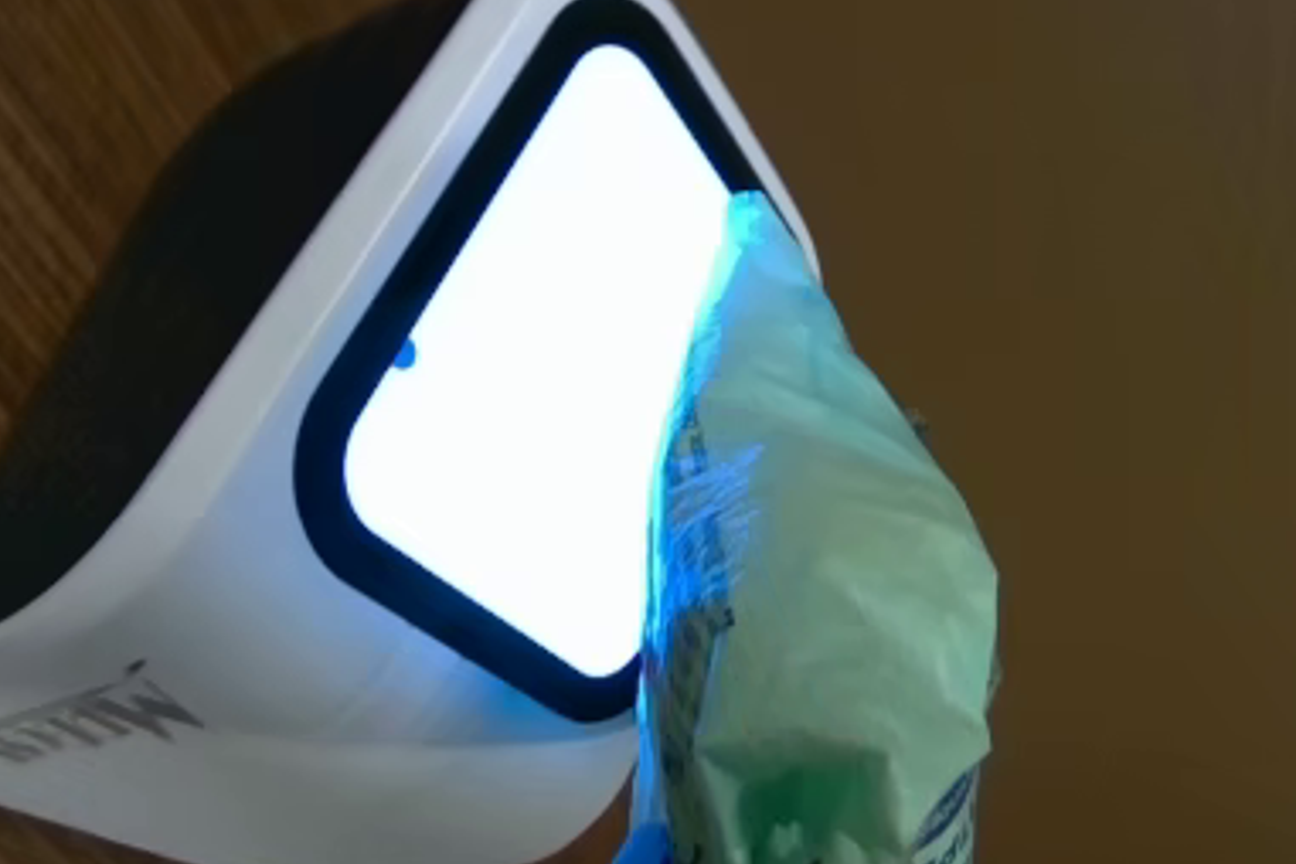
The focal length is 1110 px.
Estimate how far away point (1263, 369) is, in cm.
27.7
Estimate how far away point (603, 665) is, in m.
0.161
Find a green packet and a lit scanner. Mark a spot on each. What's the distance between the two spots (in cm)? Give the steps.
Green packet: pixel (818, 613), depth ≈ 8.8 cm
Lit scanner: pixel (460, 460), depth ≈ 13.4 cm
Difference across the image ≈ 4.2 cm
Depth difference = 13.4 - 8.8 = 4.6 cm
Distance = sqrt(difference across the image^2 + depth difference^2) = sqrt(4.2^2 + 4.6^2) = 6.2 cm
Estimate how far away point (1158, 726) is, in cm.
37.6
